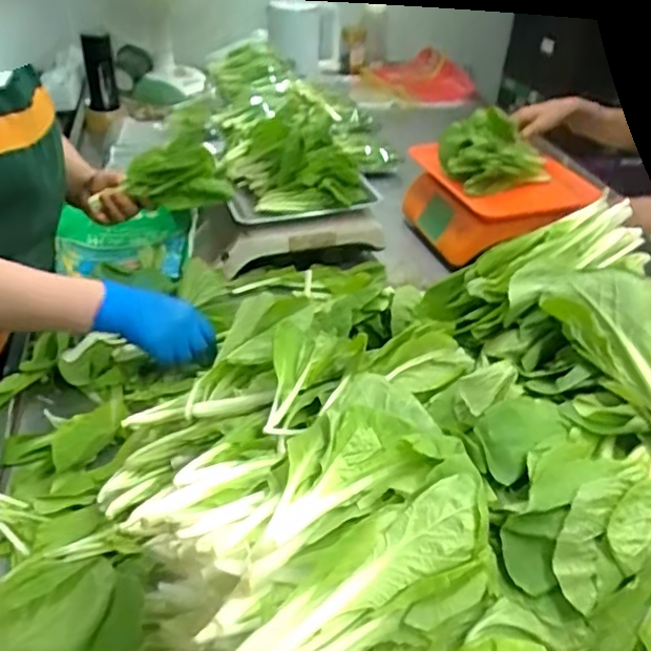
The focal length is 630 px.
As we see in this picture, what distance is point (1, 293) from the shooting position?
2.240ft

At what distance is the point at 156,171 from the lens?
84.4cm

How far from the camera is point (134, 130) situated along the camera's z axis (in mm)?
1522

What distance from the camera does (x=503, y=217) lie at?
1.054m

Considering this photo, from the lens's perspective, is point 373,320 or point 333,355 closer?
point 333,355

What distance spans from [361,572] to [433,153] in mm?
956

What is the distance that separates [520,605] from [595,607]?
0.040 m

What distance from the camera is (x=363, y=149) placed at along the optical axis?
135.3 centimetres

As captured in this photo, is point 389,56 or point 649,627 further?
point 389,56

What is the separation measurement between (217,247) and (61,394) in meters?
0.357

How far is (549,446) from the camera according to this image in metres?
0.398

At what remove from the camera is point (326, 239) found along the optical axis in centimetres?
102.0

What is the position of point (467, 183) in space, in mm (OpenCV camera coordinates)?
(237, -237, 1056)

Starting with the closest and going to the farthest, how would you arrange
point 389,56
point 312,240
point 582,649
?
point 582,649, point 312,240, point 389,56

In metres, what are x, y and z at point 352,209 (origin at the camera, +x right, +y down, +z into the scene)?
(0.043, -0.188, 1.026)

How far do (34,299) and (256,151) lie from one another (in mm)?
524

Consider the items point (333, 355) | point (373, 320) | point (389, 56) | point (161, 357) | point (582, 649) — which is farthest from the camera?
point (389, 56)

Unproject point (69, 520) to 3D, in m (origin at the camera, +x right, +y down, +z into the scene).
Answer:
(-0.244, 0.186, 0.604)

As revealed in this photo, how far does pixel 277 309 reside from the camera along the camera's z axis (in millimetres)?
692

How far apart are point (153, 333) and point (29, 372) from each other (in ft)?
0.537

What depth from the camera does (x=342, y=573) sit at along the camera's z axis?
0.336 m

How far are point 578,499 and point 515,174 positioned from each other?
0.779 meters

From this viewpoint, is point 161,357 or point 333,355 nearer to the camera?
point 333,355
